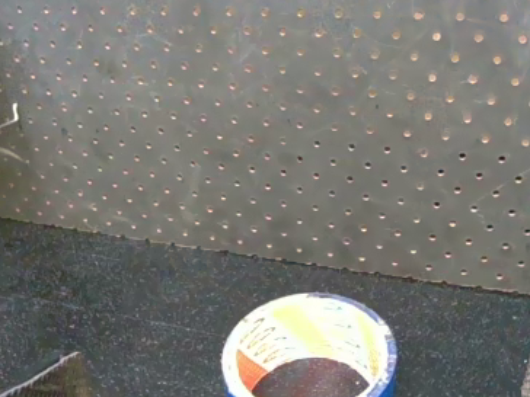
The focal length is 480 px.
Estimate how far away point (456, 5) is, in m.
0.284
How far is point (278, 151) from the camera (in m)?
0.361
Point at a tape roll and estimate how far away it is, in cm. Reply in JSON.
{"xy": [319, 327], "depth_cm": 28.7}
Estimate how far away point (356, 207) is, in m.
0.363
